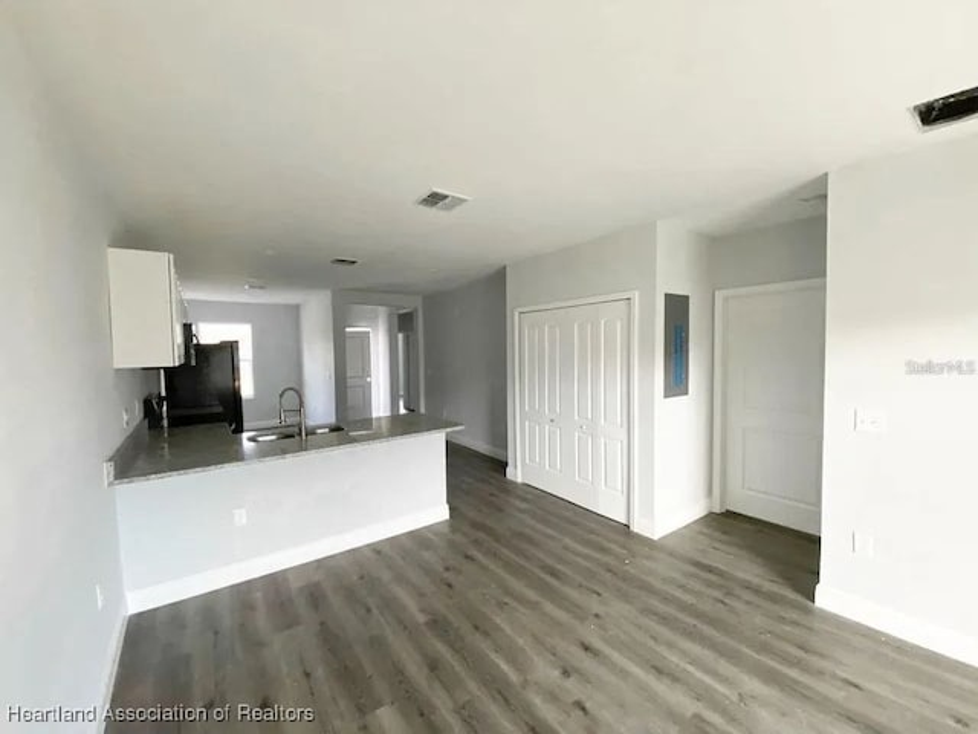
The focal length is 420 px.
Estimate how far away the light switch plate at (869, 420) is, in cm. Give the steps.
Edge pixels: (853, 420), (886, 420)
True size ≈ 18.1 cm
Size in the image = 886 - 853 = 33 px
Distance from the camera = focal length × true size / size in the image = 420 × 18.1 / 33 = 230.4 cm
